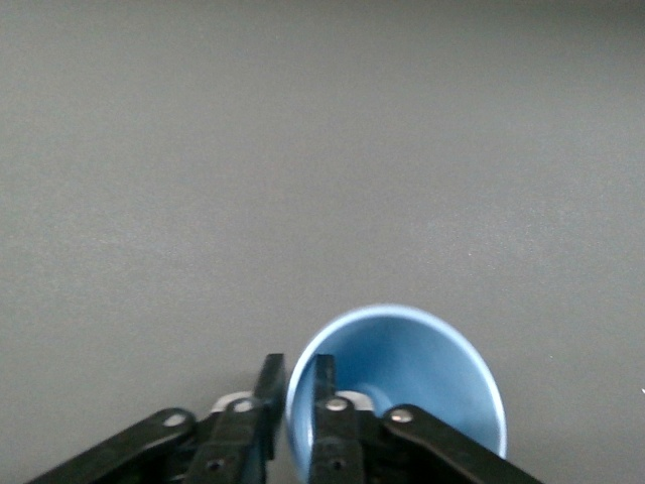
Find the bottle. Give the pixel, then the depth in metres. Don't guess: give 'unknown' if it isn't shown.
unknown
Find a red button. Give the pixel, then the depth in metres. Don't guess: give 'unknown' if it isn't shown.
unknown
Give the 3D distance separating the cup at (412, 364) and the spot at pixel (407, 165). Reply in plain English. Don't guess: give 'unknown' if it isn't shown.
Straight-line distance, the cup at (412, 364) to the spot at pixel (407, 165): 0.154 m.
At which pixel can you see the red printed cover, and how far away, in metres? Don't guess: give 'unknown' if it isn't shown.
unknown
